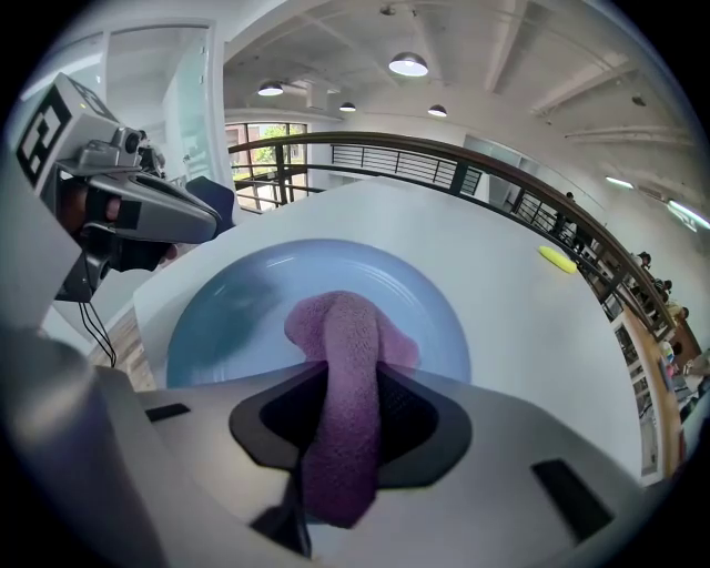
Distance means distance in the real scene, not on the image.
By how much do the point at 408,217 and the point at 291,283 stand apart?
13.02 inches

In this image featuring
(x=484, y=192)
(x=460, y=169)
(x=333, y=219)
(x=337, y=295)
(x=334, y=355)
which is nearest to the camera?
(x=334, y=355)

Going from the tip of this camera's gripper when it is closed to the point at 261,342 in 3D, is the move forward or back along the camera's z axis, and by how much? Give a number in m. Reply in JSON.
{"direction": "forward", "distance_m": 0.044}

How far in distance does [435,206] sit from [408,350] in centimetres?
53.0

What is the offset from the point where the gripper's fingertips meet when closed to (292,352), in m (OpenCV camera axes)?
(-0.054, 0.015, 0.040)

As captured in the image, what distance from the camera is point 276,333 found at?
15.9 centimetres

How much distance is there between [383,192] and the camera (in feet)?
1.808

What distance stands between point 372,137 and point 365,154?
6.802 m

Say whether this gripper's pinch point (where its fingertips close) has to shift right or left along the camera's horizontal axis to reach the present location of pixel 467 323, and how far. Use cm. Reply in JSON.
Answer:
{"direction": "right", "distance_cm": 14.0}

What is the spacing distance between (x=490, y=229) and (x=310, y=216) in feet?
1.780

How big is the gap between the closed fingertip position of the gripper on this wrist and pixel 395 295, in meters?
0.099

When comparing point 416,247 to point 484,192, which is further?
point 484,192

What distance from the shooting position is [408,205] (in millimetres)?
469

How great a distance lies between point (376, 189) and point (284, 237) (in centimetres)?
44.7

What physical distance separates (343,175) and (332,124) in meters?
2.277

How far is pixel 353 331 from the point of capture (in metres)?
0.104

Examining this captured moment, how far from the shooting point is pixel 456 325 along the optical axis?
138 mm

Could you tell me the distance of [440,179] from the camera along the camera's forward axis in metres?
5.421

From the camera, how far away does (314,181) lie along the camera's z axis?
667.4cm

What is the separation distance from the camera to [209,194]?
72.7 cm

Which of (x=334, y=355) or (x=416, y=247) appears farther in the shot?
(x=416, y=247)

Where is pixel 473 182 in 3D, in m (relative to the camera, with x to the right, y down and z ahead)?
(4.170, -3.490, 4.742)

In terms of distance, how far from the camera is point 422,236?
0.323 metres

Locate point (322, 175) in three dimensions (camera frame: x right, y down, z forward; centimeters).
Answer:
(-149.7, -465.3, 666.8)

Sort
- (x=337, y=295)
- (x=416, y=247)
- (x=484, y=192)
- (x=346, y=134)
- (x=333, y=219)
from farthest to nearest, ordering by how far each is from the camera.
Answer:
(x=484, y=192), (x=346, y=134), (x=333, y=219), (x=416, y=247), (x=337, y=295)

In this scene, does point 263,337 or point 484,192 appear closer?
point 263,337

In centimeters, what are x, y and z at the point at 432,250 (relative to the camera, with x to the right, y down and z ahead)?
(14.0, -5.6, 29.0)
